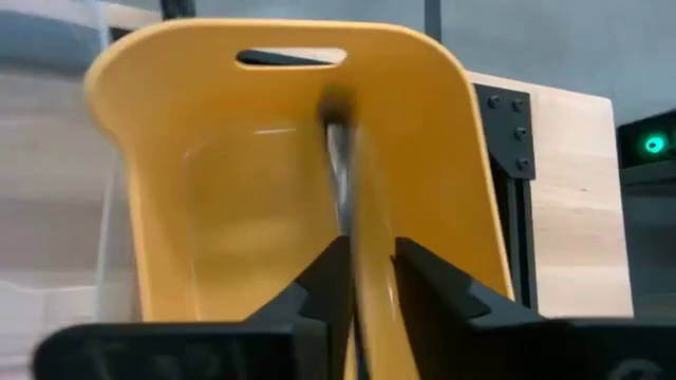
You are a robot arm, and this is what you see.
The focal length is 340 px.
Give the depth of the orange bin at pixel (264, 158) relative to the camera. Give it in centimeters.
19.3
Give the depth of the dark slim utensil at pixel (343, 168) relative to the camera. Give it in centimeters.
20.1
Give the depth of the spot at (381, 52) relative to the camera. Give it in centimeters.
14.5
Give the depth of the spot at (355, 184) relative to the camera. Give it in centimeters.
20.2
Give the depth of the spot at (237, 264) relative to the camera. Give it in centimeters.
18.2
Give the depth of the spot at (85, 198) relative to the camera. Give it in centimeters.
16.6
